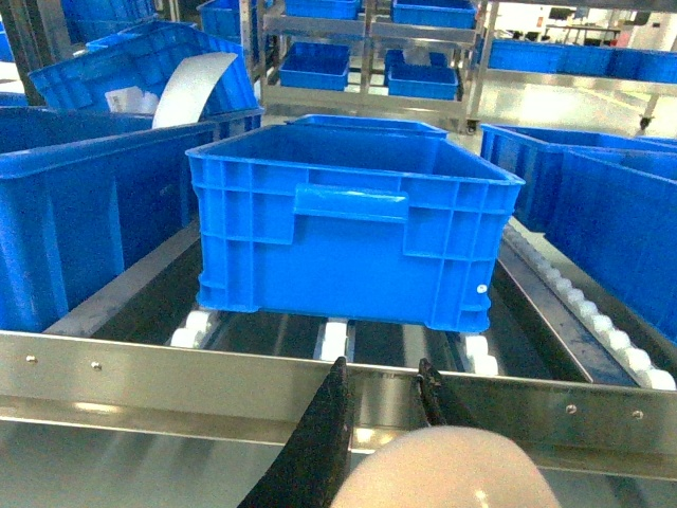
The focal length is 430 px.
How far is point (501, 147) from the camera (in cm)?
100.5
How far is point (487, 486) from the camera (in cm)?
6.4
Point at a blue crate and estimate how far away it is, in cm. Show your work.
Pixel: (354, 227)
Endpoints: (199, 205), (502, 233)
Size in the image = √((502 - 199)² + (233 - 205)²) = 304 px
True size ≈ 28.3 cm
Depth = focal length · true size / size in the image = 430 · 28.3 / 304 = 40.0 cm
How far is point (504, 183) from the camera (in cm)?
36.7
